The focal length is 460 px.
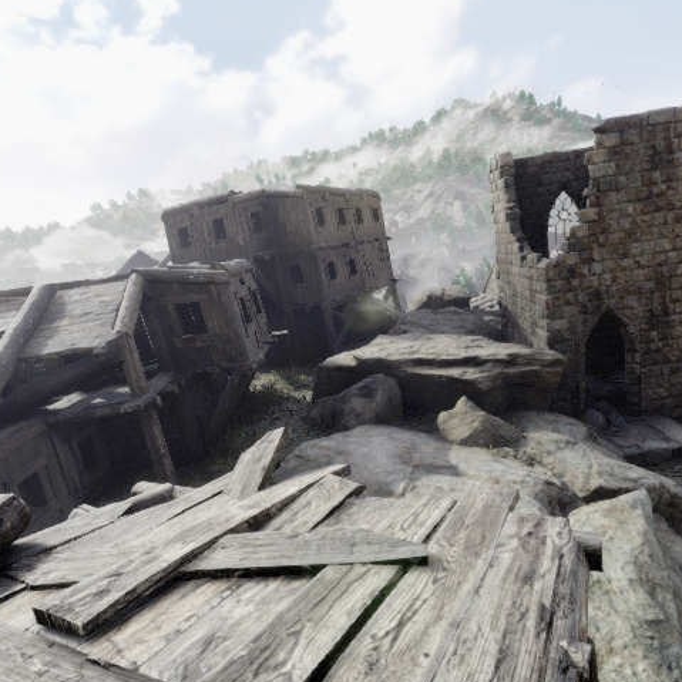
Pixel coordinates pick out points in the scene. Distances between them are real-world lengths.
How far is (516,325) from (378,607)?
1735 centimetres

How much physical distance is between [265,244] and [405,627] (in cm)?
2238

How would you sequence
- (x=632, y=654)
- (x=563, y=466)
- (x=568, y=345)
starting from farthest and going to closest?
(x=568, y=345)
(x=563, y=466)
(x=632, y=654)

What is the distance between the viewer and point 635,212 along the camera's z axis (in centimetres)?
1388

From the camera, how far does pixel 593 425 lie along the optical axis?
14990 mm

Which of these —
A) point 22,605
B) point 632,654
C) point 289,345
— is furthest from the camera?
point 289,345

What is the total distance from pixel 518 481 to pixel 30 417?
1151 centimetres

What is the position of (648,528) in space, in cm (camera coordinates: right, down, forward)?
(518, 316, 709)

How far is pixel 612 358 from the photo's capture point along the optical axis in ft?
66.5

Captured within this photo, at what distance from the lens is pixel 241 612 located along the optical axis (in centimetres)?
282

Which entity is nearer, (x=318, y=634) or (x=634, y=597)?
(x=318, y=634)

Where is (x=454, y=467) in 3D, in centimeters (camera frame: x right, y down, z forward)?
(255, 283, 978)

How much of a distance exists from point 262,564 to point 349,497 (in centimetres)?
146

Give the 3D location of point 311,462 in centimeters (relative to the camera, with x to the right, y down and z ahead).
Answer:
(-71, 300, 1114)

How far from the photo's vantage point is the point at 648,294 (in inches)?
563

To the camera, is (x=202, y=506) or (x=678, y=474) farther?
(x=678, y=474)

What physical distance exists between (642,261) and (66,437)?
17775mm

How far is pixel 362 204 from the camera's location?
27970 mm

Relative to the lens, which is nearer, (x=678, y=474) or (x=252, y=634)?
(x=252, y=634)

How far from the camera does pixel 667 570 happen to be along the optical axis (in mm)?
6351

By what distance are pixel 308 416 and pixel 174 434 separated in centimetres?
419

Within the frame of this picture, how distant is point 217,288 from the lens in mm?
13614

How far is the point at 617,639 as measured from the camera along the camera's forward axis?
5.23 metres
